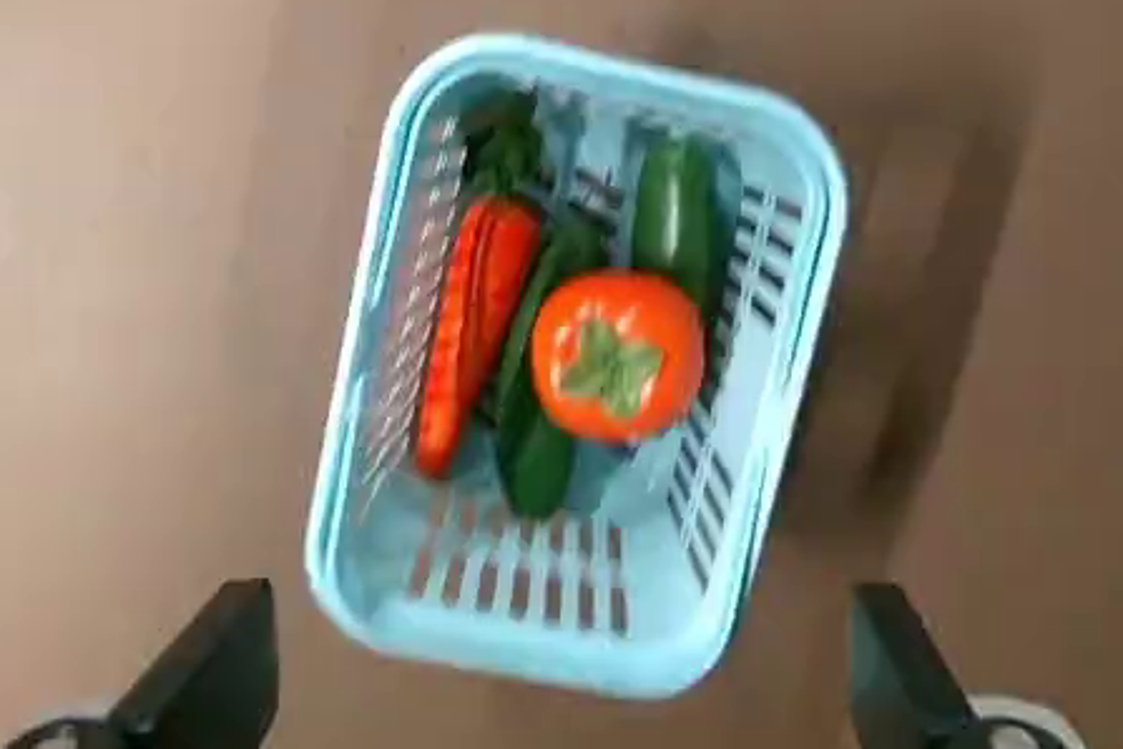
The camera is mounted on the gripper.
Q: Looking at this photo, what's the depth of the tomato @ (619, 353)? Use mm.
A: 485 mm
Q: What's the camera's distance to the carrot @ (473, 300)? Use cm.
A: 52.7 cm
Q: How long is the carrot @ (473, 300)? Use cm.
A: 16.2 cm
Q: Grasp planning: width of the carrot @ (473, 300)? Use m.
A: 0.037 m
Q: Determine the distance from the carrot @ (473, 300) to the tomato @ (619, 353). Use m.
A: 0.093 m
